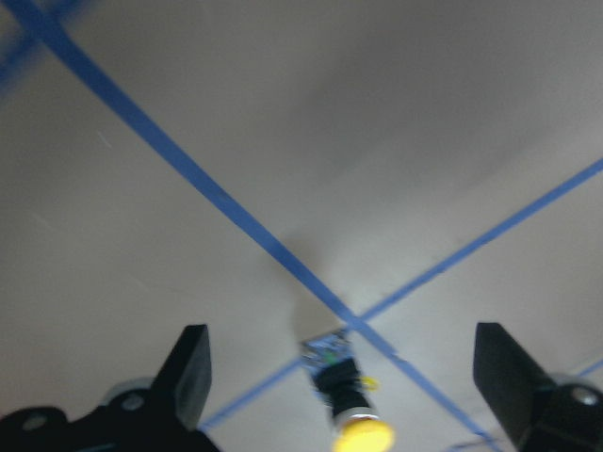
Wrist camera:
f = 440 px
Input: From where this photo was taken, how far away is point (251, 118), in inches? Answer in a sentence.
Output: As far as I can tell, point (251, 118) is 9 inches from the camera.
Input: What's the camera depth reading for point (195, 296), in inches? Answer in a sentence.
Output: From where the picture was taken, point (195, 296) is about 11 inches away.
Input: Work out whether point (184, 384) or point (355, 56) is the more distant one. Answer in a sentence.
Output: From the camera's viewpoint, the farther of point (184, 384) and point (355, 56) is point (355, 56).
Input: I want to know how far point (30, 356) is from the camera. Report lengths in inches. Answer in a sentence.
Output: In camera coordinates, point (30, 356) has a depth of 11 inches.
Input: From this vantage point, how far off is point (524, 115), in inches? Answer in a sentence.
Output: The picture puts point (524, 115) at a depth of 10 inches.
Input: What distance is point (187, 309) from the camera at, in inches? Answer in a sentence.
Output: The estimated depth of point (187, 309) from the camera is 11 inches.
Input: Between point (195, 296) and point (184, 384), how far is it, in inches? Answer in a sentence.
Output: The distance separating point (184, 384) and point (195, 296) is roughly 7 inches.
